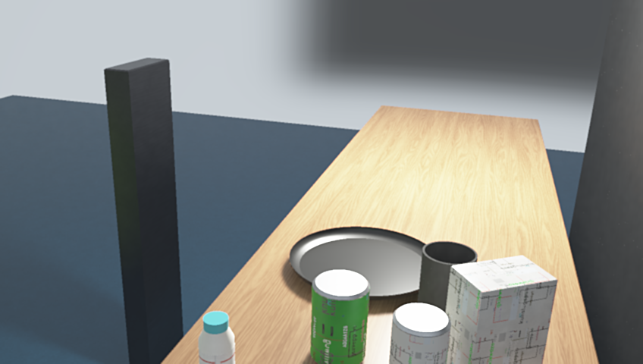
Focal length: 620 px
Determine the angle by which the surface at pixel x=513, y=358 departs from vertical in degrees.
About 0 degrees.

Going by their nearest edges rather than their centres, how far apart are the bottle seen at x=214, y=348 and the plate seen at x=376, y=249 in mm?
About 223 mm.

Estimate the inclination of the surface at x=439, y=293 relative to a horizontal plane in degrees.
About 90 degrees.

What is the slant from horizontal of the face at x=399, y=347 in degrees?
About 90 degrees.

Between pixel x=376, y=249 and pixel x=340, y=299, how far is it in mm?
About 377 mm.

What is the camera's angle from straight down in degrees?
About 70 degrees.

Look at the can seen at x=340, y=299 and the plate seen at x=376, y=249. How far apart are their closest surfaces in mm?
About 90 mm.

